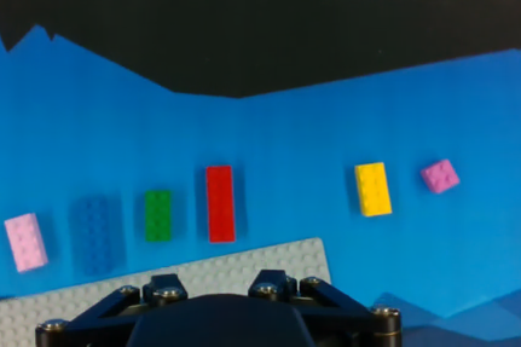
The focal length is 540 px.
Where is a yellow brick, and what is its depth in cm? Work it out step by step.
Pixel: (370, 172)
Opposite edges: (369, 165), (377, 214)
Size in the image = sqrt((377 - 369)^2 + (214 - 165)^2) = 50 px
Real size: about 3.1 cm
Depth = focal length * real size / size in the image = 540 * 3.1 / 50 = 33.5 cm
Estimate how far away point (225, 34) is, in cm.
35.8
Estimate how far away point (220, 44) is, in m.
0.357
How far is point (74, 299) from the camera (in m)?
0.344
